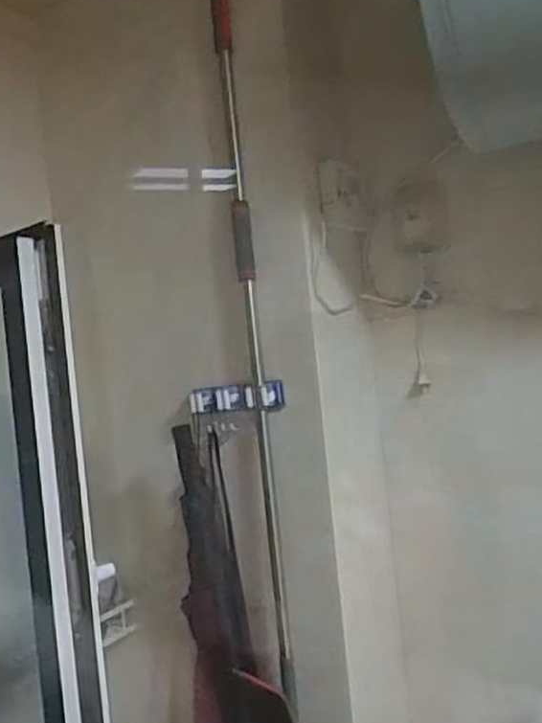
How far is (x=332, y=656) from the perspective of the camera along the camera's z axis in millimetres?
1218

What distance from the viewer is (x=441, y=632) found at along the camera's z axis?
1.390 metres

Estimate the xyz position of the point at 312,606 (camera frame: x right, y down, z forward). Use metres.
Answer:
(0.072, 0.426, 1.227)

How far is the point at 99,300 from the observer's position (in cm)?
145.5

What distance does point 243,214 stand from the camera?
1251 millimetres

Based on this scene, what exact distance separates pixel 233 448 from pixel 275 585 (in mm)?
253

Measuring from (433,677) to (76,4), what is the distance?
1520 millimetres

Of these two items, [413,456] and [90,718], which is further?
[413,456]

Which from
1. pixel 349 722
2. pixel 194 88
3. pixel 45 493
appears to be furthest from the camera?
pixel 194 88

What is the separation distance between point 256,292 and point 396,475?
47.3 centimetres

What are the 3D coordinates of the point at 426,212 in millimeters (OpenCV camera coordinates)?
(290, -278, 1338)

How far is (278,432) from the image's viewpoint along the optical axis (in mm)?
1245

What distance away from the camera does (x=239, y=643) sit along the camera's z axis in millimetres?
1281

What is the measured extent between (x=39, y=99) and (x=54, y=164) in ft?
0.429

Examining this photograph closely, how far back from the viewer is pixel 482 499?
1331mm

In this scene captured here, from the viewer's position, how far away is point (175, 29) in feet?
4.461

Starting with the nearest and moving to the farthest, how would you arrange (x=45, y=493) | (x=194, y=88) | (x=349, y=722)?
(x=45, y=493), (x=349, y=722), (x=194, y=88)

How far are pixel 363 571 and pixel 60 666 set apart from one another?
70.5 centimetres

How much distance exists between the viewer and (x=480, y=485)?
4.419 ft

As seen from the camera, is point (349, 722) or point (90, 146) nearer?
point (349, 722)

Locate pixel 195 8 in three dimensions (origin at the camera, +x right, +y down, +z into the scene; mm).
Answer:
(-140, -656, 1331)

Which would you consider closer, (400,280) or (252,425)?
(252,425)

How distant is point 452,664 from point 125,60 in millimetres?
1343
